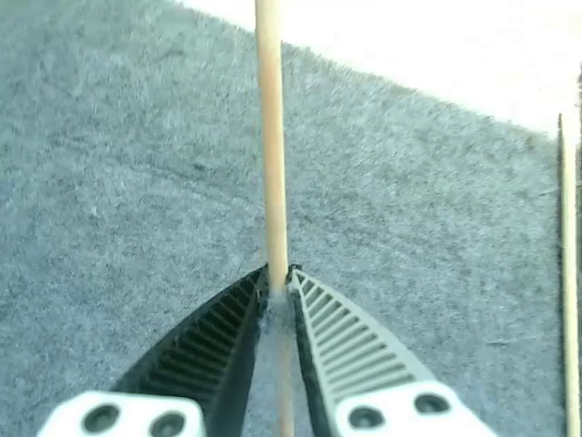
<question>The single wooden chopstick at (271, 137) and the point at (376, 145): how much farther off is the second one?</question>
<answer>Roughly 4.1 in.</answer>
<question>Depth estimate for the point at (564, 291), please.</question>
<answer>Roughly 8.4 in.</answer>
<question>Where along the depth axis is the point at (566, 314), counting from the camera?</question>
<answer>Roughly 8.3 in.</answer>
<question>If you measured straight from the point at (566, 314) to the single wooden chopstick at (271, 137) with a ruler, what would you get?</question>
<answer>Roughly 7.4 in.</answer>
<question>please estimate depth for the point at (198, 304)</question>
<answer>Roughly 8.6 in.</answer>
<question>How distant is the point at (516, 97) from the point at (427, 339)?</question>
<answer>Roughly 5.4 in.</answer>
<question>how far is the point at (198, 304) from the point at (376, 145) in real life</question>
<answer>Roughly 5.0 in.</answer>
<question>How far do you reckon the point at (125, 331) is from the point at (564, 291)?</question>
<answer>Roughly 9.0 in.</answer>
